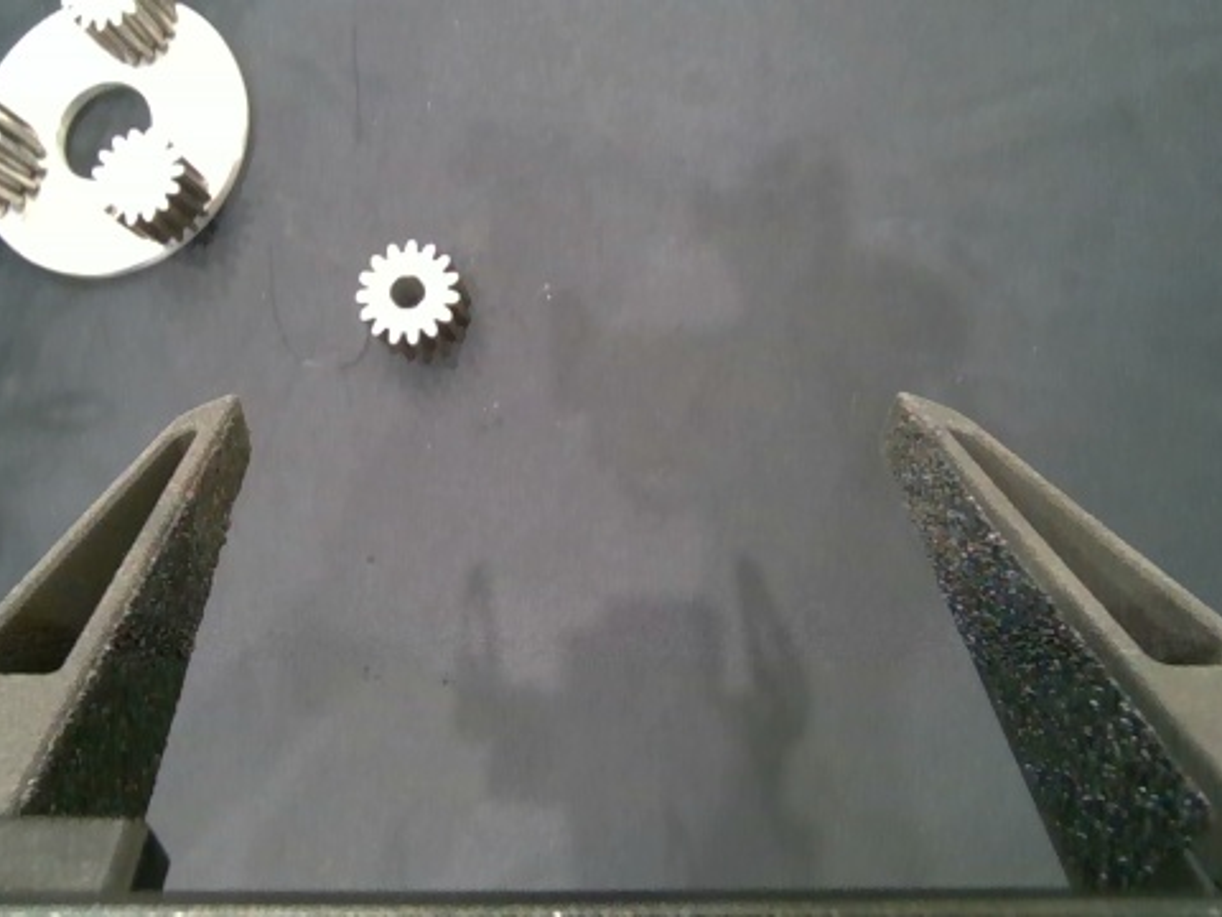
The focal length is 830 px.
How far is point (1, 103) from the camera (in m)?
0.364
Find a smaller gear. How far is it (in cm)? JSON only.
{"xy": [413, 296], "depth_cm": 33.3}
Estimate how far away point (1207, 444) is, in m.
0.292
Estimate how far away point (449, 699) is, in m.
0.326
